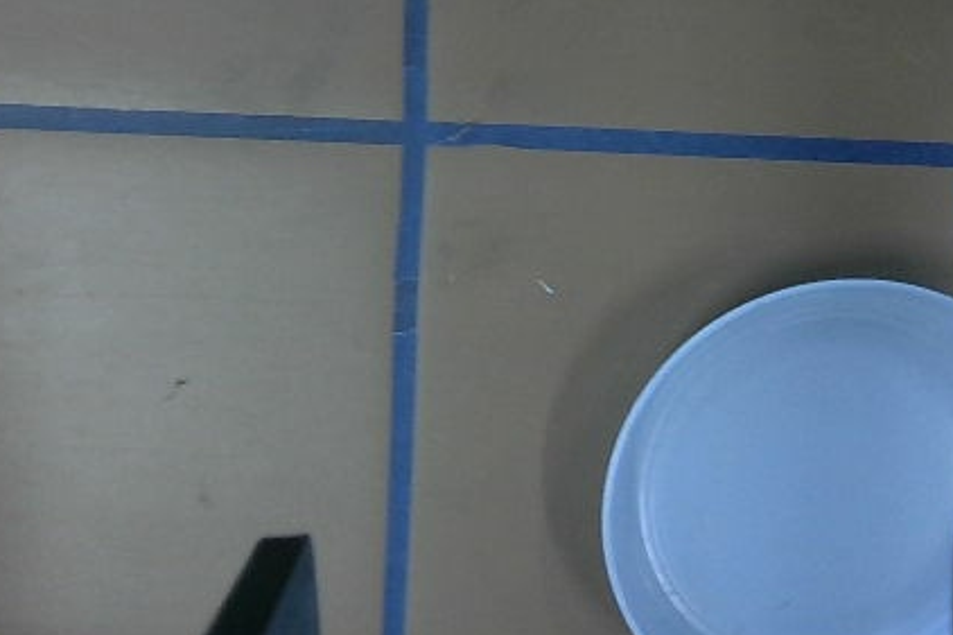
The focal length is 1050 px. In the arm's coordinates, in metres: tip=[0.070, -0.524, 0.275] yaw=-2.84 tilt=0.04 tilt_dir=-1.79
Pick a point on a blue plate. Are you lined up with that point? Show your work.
Blue plate: at (845, 491)
Spot straight below the gripper: (571, 273)
Error right in the picture ~ 0.116 m
Error up in the picture ~ -0.099 m
Picture right, in the arm's axes = (cos(yaw), sin(yaw)) = (cos(-2.84), sin(-2.84)) = (-0.955, -0.297)
Picture up, in the arm's axes = (-sin(yaw), cos(yaw)) = (0.297, -0.955)
Move = error right * picture right + error up * picture up = 0.116 * (-0.955, -0.297) + (-0.099) * (0.297, -0.955) = (-0.140, 0.060) m
Goal = tip + move = (0.070, -0.524) + (-0.140, 0.060) = (-0.070, -0.464) m
Distance to move = sqrt((-0.140)**2 + 0.060**2) = 0.152 m
Lined up (within 0.02 m)? 0.152 >= 0.02, so no
